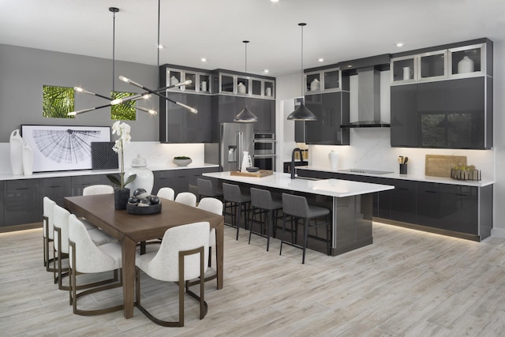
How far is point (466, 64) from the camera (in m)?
6.090
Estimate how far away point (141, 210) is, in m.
3.881
